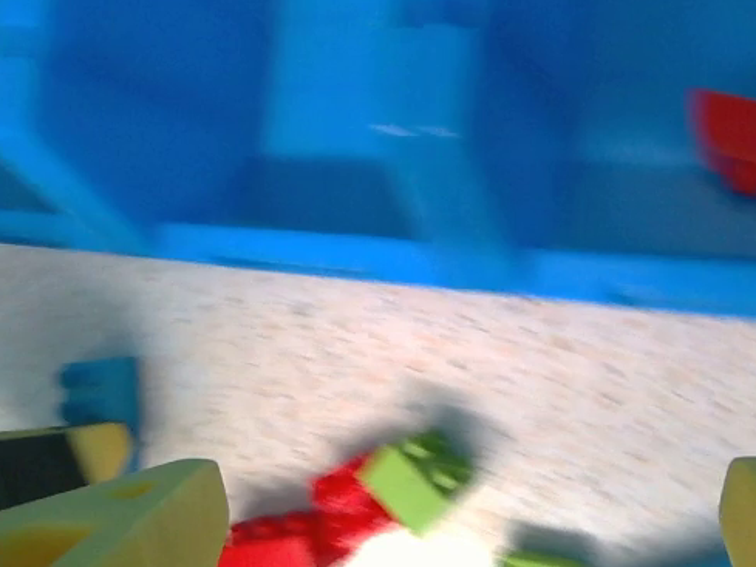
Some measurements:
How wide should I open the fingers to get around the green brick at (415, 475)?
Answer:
3.3 centimetres
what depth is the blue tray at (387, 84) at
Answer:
14.4 centimetres
